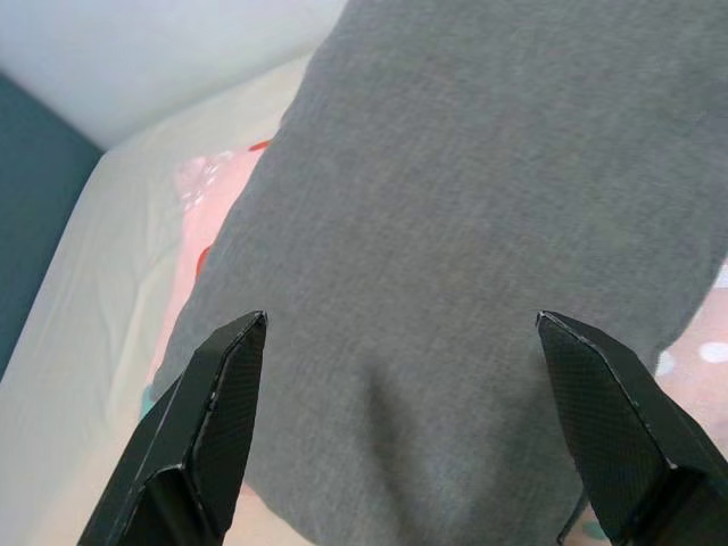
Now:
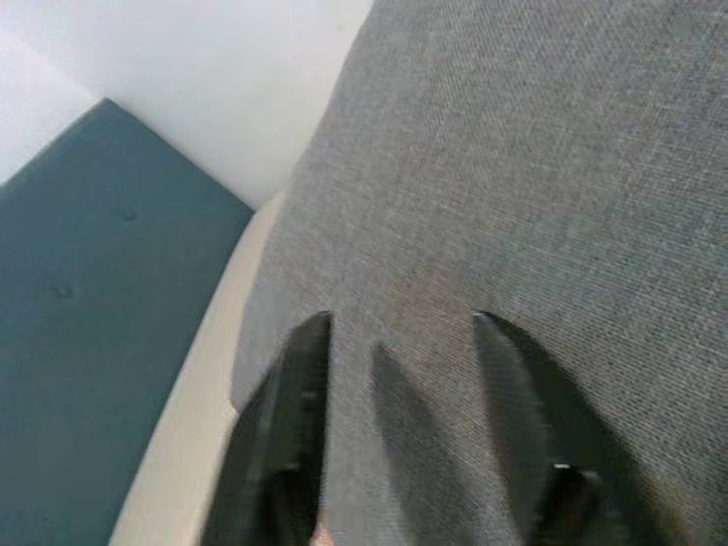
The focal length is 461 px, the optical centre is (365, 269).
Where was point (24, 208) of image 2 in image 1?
out of view
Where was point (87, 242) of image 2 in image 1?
out of view
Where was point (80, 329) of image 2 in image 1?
out of view
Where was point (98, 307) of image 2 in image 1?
out of view
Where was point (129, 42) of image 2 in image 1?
out of view
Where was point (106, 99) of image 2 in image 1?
out of view
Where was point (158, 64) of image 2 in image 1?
out of view
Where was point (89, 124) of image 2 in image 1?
out of view
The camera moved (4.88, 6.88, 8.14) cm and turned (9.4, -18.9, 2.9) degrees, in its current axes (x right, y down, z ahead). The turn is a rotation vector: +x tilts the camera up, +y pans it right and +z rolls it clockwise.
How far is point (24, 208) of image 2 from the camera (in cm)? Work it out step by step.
Match in image 1: out of view, so can't triangulate
Depth ≈ 86.4 cm
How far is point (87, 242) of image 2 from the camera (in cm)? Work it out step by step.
Match in image 1: out of view, so can't triangulate
Depth ≈ 89.8 cm
